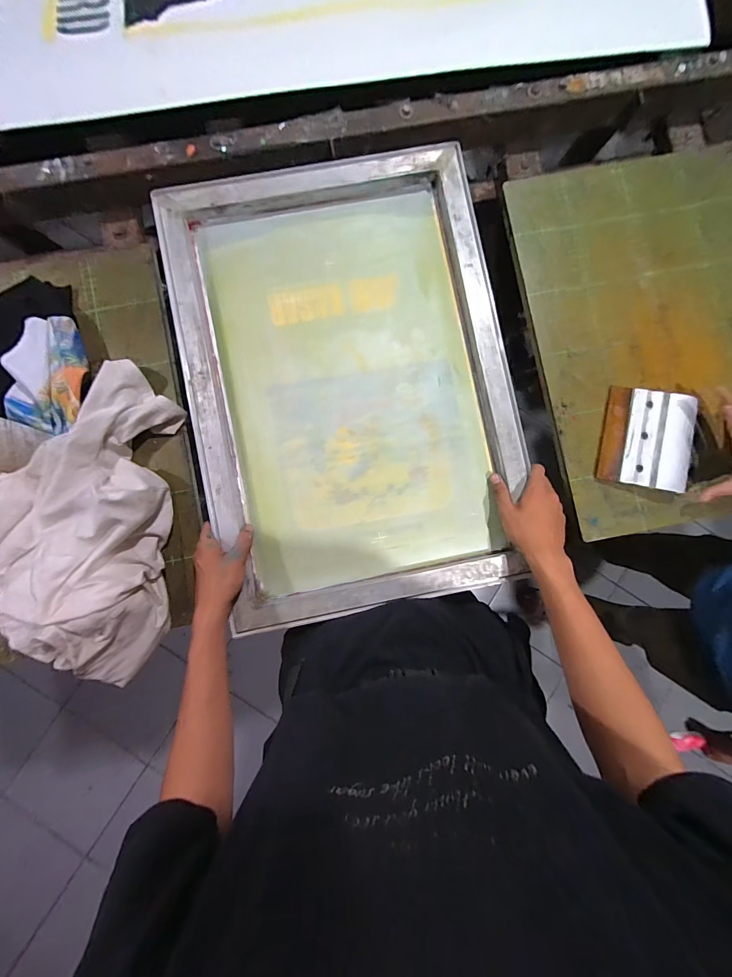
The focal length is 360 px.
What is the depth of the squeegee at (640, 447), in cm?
55.0
